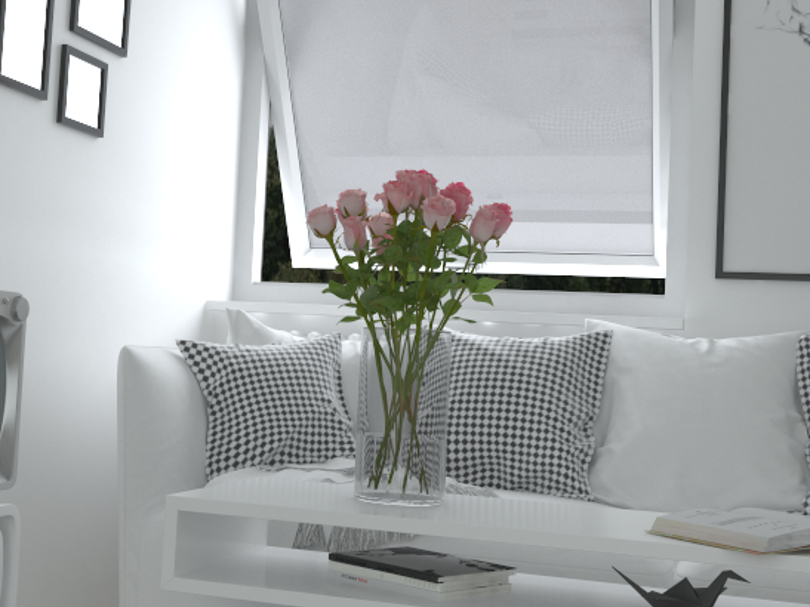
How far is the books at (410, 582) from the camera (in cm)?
230.0
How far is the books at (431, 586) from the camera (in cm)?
230.5
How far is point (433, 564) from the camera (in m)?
2.302
